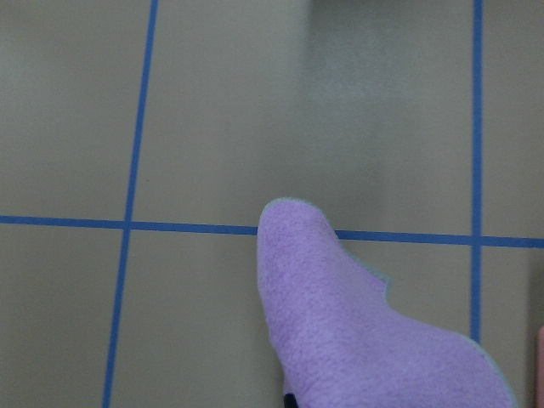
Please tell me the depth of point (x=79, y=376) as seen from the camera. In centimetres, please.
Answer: Roughly 47.0 centimetres from the viewpoint.
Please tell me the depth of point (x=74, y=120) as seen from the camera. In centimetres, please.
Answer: Roughly 51.7 centimetres from the viewpoint.
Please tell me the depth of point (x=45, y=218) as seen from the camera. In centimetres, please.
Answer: Roughly 50.5 centimetres from the viewpoint.
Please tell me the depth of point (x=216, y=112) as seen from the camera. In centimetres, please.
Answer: Roughly 48.4 centimetres from the viewpoint.
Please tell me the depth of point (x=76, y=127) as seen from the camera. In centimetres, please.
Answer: Roughly 51.5 centimetres from the viewpoint.
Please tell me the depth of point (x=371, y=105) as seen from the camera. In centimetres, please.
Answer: Roughly 45.1 centimetres from the viewpoint.
